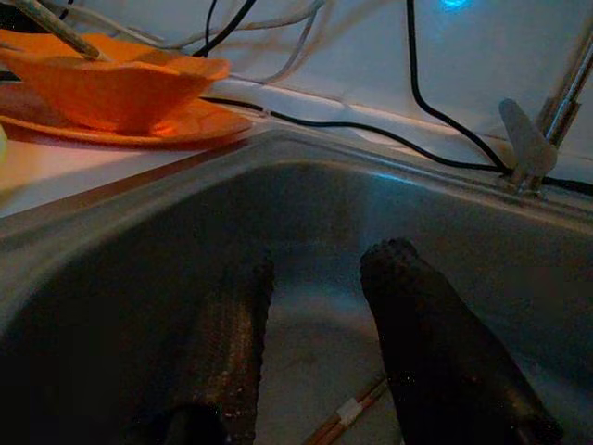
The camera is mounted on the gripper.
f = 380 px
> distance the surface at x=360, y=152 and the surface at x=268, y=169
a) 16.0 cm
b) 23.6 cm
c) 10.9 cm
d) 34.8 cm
c
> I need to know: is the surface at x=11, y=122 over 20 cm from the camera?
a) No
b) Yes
b
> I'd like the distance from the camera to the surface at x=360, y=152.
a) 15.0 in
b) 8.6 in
a
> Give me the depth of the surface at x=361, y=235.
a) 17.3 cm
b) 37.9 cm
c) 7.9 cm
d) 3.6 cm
b
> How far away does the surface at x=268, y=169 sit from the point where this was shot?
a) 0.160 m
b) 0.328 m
b
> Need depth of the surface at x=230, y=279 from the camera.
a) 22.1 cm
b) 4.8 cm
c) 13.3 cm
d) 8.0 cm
d
